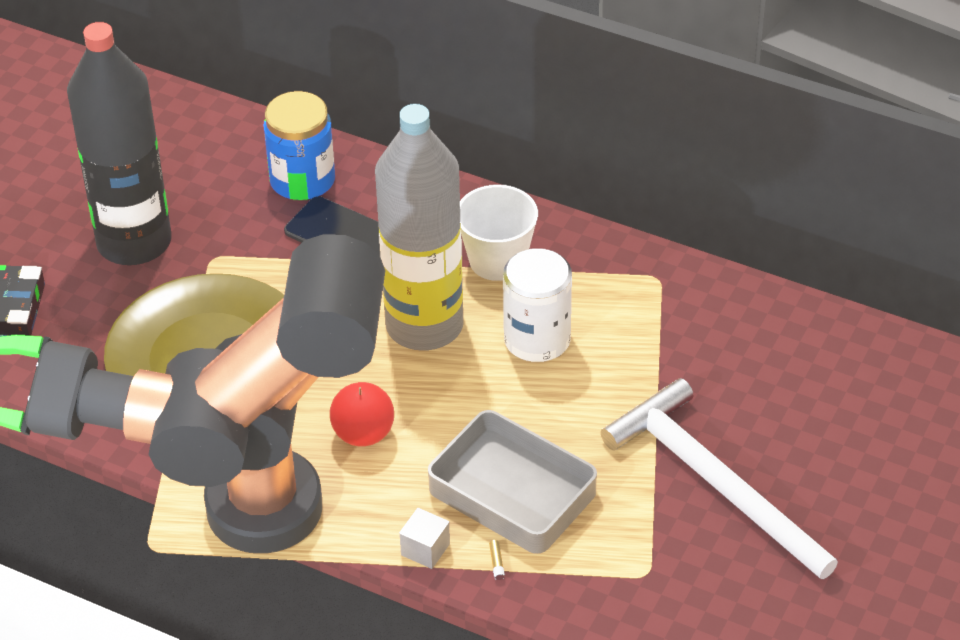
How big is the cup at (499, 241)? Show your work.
Real size ~ 10.8 cm
Edges: (499, 185), (499, 280)
Size in pixels = 280 - 185 = 95 px
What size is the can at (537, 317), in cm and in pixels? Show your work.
Real size ~ 12.5 cm
Edges: (537, 249), (537, 361)
Size in pixels = 361 - 249 = 112 px
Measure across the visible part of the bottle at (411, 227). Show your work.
Real size ~ 8.7 cm
Edges: (379, 229), (460, 225)
Size in pixels = sqrt((460 - 379)**2 + (229 - 225)**2) = 81 px
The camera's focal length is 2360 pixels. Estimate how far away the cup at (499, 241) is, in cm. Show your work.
Depth = focal length * real size / size in pixels = 2360 * 10.8 / 95 = 268.3 cm
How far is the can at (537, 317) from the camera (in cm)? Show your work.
Depth = focal length * real size / size in pixels = 2360 * 12.5 / 112 = 263.4 cm
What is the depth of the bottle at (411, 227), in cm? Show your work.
Depth = focal length * real size / size in pixels = 2360 * 8.7 / 81 = 253.5 cm
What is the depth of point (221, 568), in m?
3.528
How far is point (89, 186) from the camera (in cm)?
263.5
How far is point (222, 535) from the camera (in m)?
2.415
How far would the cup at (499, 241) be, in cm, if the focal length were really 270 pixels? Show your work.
Depth = focal length * real size / size in pixels = 270 * 10.8 / 95 = 30.7 cm
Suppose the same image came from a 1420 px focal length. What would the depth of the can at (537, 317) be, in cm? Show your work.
Depth = focal length * real size / size in pixels = 1420 * 12.5 / 112 = 158.5 cm
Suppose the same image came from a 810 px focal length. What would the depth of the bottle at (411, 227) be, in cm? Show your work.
Depth = focal length * real size / size in pixels = 810 * 8.7 / 81 = 87.0 cm
